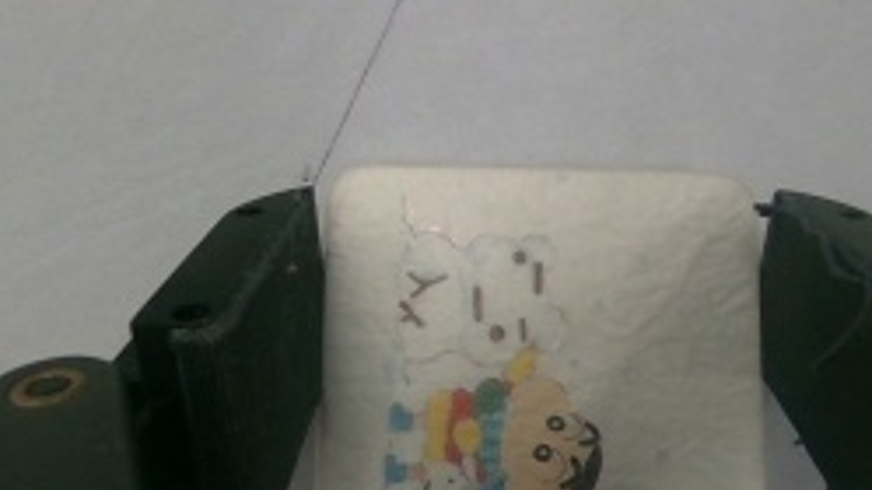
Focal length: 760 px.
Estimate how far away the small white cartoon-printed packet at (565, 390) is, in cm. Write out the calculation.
Physical size ≈ 5.2 cm
Opposite edges: (327, 390), (761, 390)
Apparent size = 761 - 327 = 434 px
Depth = focal length * physical size / apparent size = 760 * 5.2 / 434 = 9.1 cm
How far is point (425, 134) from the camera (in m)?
0.11
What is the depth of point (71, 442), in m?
0.06
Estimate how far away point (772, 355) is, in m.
0.09
